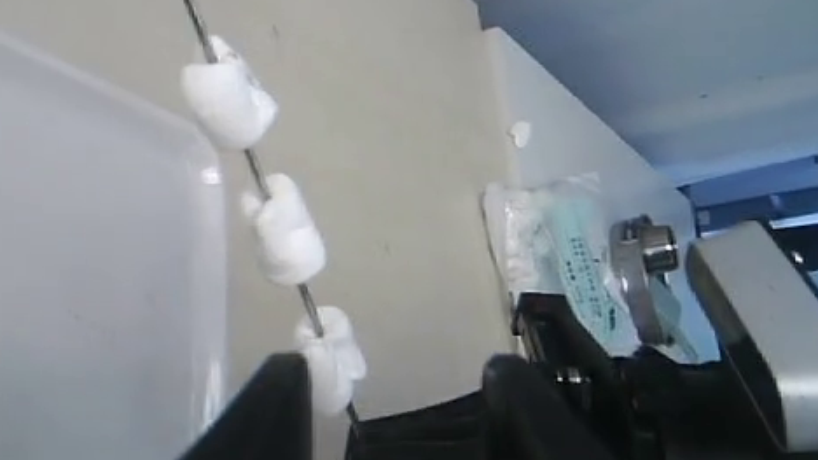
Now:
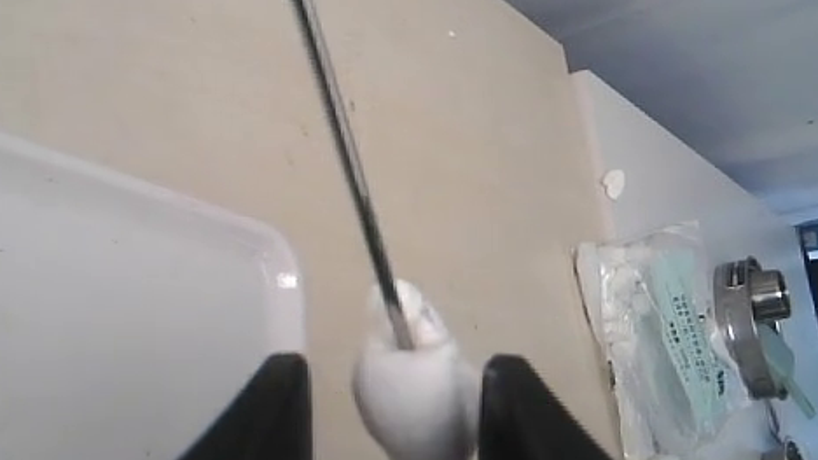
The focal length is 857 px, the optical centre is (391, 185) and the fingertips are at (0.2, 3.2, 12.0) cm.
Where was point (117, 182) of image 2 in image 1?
[50, 64]
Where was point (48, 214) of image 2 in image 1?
out of view
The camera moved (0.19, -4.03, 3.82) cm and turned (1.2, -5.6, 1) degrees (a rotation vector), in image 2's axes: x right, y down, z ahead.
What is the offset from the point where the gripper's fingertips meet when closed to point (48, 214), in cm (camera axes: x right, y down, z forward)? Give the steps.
In image 1: out of view, so can't triangulate
Depth by eye ≈ 32.7 cm
Right of the camera = (x − centre x) × depth / focal length = (48 − 391) × 32.7 / 857 = -13.1 cm
Down from the camera = (y − centre y) × depth / focal length = (214 − 185) × 32.7 / 857 = 1.1 cm
From the fingertips = (right, down, depth) − fingertips = (-13.1, 1.1, 32.7) − (0.2, 3.2, 12.0) = (-13.3, -2.1, 20.7) cm
If I closed now, would that point be between the fingertips? no
